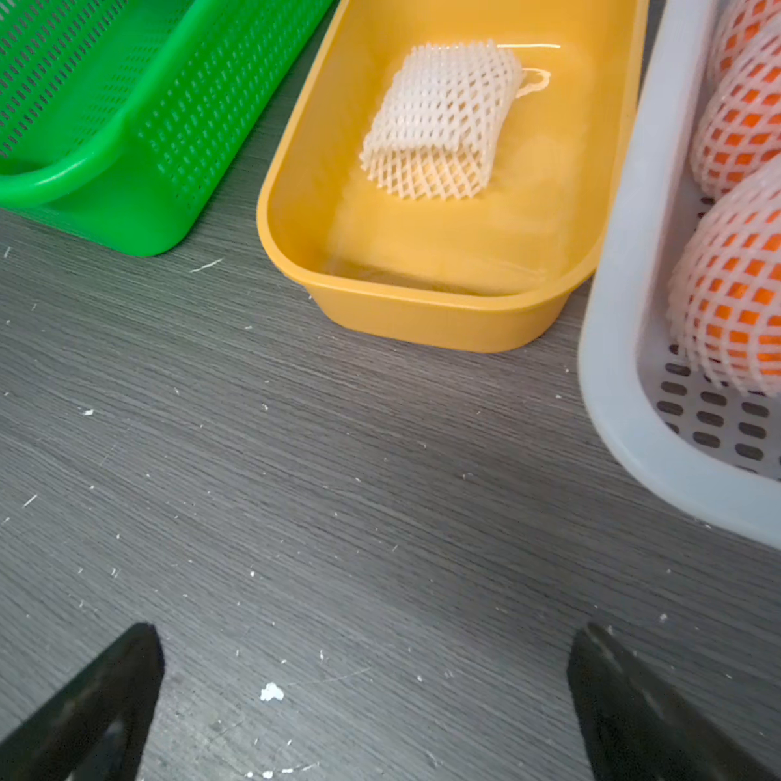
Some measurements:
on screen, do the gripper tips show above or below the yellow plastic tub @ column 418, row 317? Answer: below
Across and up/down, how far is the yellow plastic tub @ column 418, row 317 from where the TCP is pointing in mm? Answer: 19 right; 30 up
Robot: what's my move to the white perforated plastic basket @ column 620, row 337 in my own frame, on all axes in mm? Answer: 64 right; 49 up; 46 forward
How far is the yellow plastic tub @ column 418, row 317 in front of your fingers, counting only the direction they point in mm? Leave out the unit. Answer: 125
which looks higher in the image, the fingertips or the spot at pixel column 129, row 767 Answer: the fingertips
